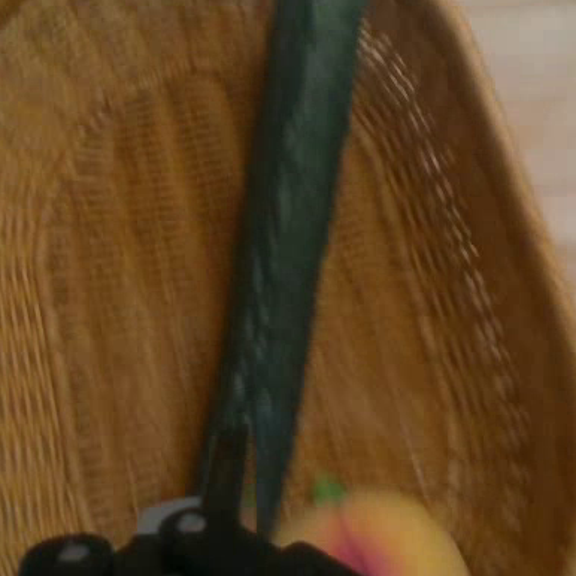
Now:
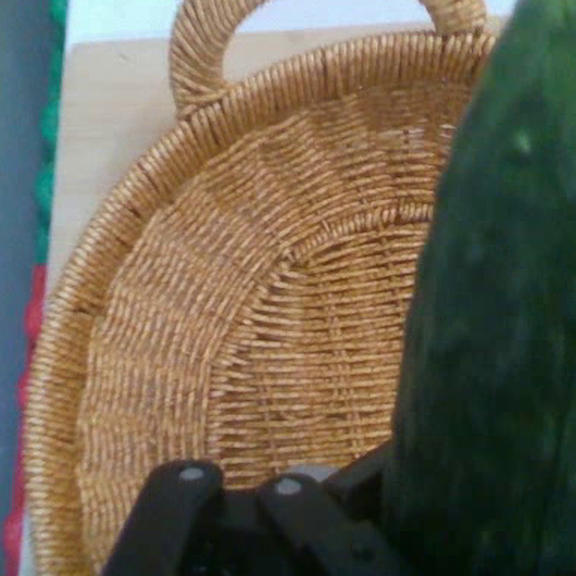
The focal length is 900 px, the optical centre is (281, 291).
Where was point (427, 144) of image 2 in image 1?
[210, 2]
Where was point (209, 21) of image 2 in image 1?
out of view
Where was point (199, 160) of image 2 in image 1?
[13, 2]
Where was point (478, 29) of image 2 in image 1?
out of view
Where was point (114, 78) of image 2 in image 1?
out of view
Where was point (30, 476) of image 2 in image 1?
out of view
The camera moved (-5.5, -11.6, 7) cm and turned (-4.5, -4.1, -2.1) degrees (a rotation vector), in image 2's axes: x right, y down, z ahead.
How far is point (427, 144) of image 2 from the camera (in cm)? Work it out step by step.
In image 1: (210, 2)
Lens distortion: small
Without the rotation = (210, 2) rotated by (4.5, 4.1, 2.1) degrees = (286, -79)
Disparity in y = -79 - 144 = -223 px
Pixels from centre = -79 - 291 = -370 px
Depth = (focal length · move down - pixels from centre · move ahead) / disparity = (900 · (-11.6) - (-370) · 7) / (-223) = (-10440 - (-2590)) / (-223) = -7850 / (-223) = 35.2 cm
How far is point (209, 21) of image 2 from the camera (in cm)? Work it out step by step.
In image 1: out of view, so can't triangulate
Depth by eye ≈ 29.4 cm
